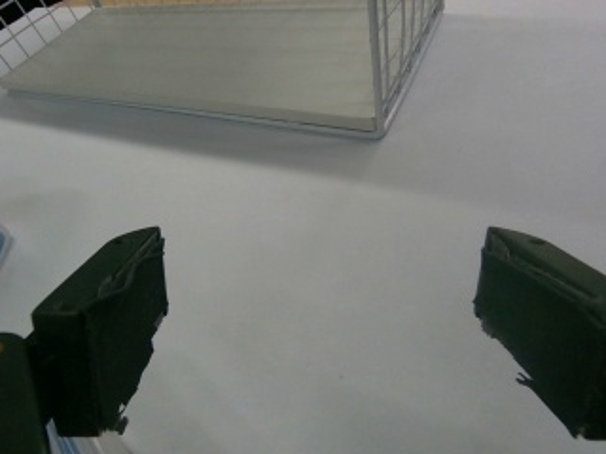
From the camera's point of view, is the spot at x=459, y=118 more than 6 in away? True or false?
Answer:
true
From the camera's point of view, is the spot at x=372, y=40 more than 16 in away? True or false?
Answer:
false
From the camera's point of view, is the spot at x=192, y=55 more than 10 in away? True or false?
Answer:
true
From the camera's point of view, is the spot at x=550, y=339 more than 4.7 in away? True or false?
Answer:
false
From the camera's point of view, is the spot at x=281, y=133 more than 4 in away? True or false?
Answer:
true
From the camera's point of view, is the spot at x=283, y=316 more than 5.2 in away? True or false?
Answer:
true
